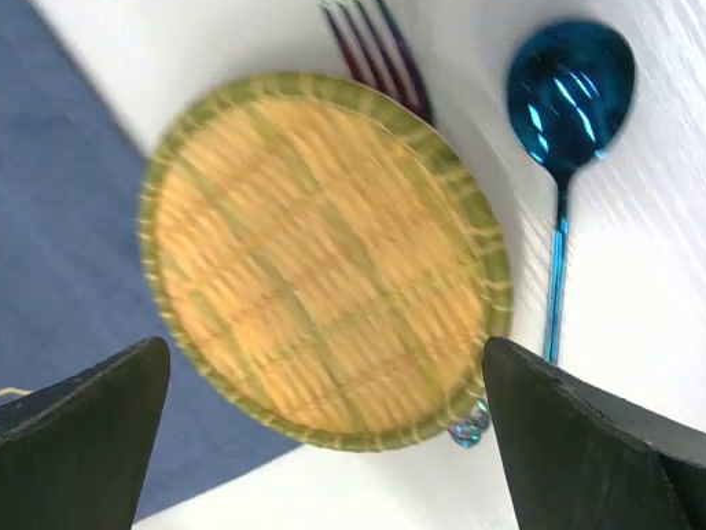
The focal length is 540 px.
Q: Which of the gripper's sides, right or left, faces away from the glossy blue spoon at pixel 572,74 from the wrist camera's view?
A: left
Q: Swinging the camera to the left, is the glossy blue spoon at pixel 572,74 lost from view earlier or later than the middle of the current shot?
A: earlier
